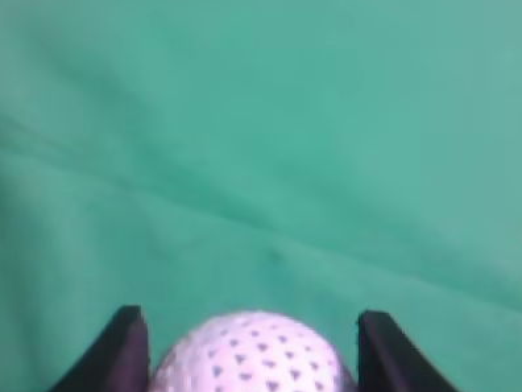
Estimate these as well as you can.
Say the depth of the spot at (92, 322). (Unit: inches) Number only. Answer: 9.5
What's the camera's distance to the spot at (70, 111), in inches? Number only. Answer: 9.7
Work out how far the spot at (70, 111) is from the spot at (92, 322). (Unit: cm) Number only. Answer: 8.0
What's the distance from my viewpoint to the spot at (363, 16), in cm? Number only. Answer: 25.4
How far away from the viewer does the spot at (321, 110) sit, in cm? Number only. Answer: 25.1
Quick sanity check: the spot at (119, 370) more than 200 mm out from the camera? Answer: no
